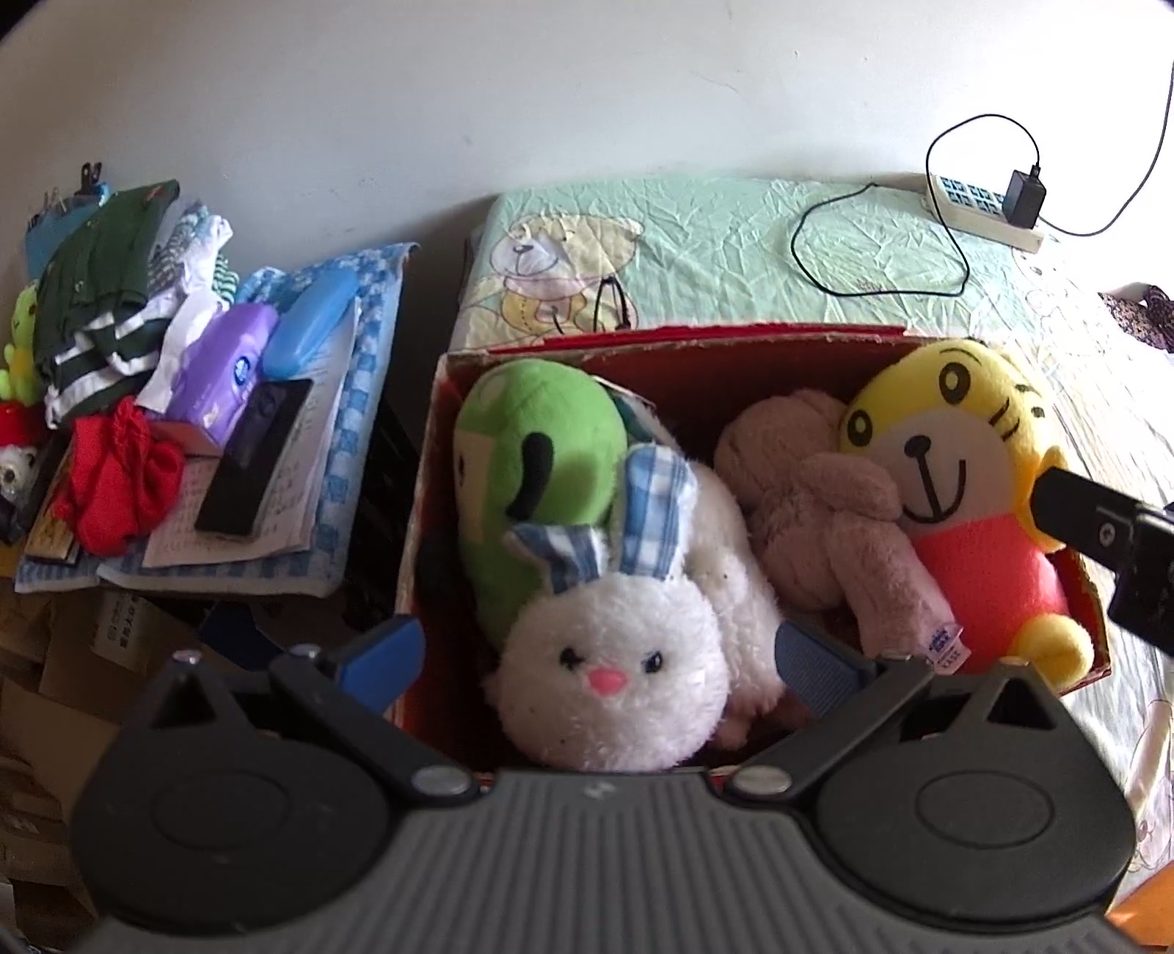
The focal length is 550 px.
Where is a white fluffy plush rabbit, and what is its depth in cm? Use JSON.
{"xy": [613, 674], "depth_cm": 15.4}
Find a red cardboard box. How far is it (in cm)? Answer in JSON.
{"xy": [698, 376], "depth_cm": 25.8}
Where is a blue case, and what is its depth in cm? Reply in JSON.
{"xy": [320, 306], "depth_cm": 46.2}
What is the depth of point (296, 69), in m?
0.397
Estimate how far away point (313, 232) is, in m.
0.597
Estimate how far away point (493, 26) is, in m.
0.399
